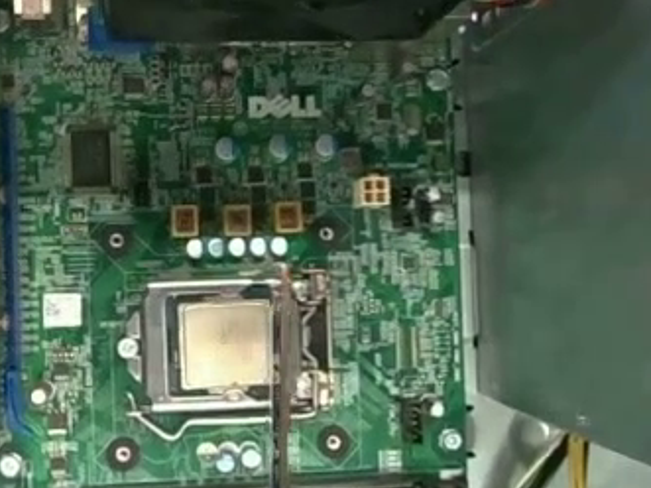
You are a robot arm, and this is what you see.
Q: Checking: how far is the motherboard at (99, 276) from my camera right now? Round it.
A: 27 cm.
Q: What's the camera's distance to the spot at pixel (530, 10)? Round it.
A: 25 cm.
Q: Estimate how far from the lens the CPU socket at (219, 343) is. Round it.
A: 27 cm.
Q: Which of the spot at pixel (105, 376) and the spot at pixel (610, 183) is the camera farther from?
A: The spot at pixel (105, 376).
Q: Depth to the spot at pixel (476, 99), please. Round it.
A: 30 cm.
